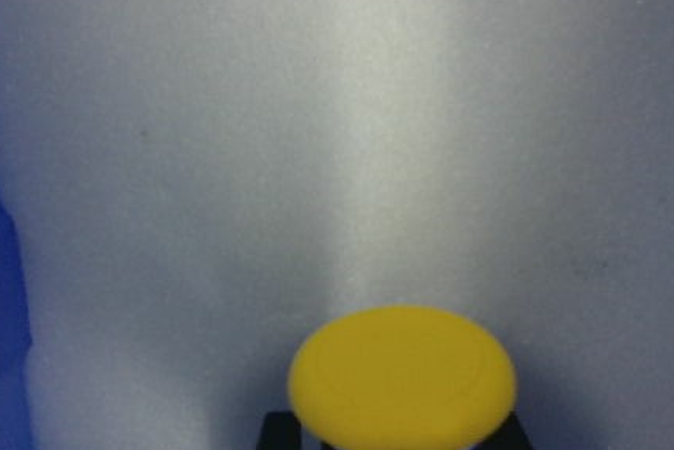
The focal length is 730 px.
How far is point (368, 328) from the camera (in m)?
0.14
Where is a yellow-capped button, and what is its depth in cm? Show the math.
Pixel: (399, 384)
Opposite edges: (289, 386), (514, 386)
Apparent size = 514 - 289 = 225 px
Actual size ≈ 3.9 cm
Distance from the camera = focal length × actual size / apparent size = 730 × 3.9 / 225 = 12.7 cm
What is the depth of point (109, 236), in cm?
15.4
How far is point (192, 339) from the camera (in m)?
0.16
